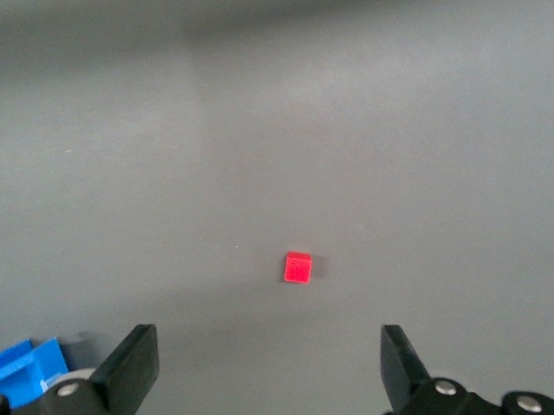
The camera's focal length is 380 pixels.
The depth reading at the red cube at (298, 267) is 0.564 m.
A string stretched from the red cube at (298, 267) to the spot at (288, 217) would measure 0.077 m.
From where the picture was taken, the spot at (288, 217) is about 0.586 m away.
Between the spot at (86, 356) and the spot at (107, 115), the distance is 0.385 m.
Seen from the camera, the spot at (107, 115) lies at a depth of 0.574 m.
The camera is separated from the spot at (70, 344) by 0.621 m.
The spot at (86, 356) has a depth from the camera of 0.622 m.
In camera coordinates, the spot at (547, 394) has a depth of 0.603 m.
